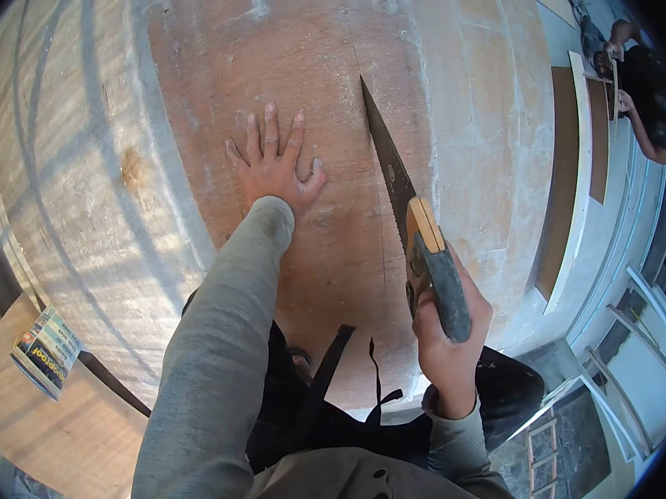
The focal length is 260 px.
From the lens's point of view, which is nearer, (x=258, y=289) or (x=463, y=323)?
(x=463, y=323)

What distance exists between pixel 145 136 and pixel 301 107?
276 mm

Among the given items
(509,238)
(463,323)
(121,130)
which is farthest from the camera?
(509,238)

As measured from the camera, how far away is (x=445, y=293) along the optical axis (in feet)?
0.65

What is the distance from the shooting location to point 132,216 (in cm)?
40.0

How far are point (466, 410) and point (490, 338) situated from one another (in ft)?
2.81

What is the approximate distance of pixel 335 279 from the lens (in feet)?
1.57

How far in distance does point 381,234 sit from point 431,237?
8.56 inches

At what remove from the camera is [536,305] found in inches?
38.34

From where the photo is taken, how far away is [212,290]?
0.679ft

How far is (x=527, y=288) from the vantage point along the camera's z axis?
930mm

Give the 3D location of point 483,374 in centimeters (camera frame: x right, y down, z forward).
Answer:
(31.3, 25.2, 41.3)

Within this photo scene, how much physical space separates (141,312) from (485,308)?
0.77 m

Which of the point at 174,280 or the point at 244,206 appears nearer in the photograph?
the point at 244,206

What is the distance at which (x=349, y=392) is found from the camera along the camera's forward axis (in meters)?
0.71

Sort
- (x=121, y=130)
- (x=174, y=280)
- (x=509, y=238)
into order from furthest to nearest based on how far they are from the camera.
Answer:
(x=509, y=238), (x=174, y=280), (x=121, y=130)

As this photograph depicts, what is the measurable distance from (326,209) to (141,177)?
13.78 inches

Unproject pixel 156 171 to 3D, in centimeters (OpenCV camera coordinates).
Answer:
(-30.9, -14.1, 36.0)

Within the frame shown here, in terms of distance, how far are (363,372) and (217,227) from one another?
53.1cm

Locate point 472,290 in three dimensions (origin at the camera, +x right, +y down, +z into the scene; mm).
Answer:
(125, 36, 204)

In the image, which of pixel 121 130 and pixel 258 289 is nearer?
pixel 258 289

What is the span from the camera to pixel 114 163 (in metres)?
0.34

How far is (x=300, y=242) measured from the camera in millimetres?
438
